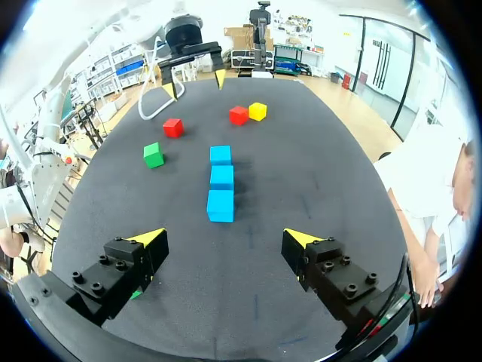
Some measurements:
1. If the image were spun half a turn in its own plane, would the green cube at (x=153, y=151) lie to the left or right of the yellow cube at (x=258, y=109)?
right
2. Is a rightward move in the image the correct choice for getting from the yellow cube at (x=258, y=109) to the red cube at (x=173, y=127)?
no
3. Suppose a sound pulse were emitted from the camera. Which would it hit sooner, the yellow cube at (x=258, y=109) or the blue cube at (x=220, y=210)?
the blue cube
